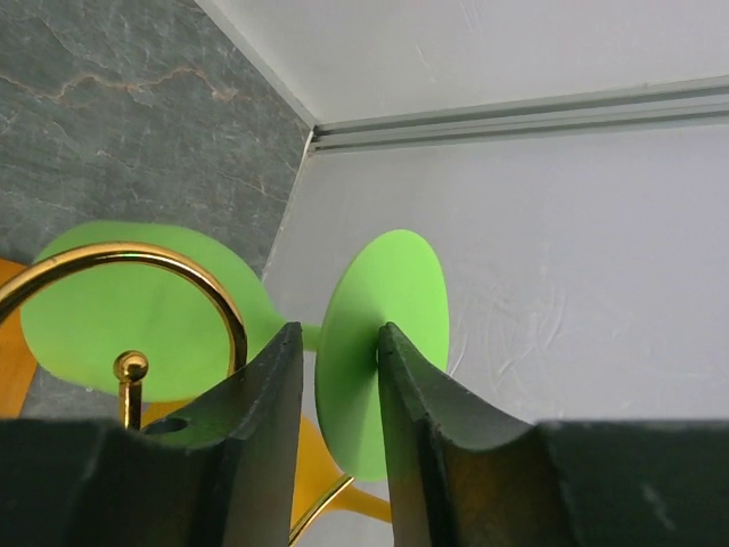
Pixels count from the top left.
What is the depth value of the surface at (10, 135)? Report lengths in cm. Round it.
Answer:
The surface at (10, 135) sits about 35 centimetres away.
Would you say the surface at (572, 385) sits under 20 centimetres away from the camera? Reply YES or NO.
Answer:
NO
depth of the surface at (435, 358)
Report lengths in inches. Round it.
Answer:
Roughly 7 inches from the viewpoint.
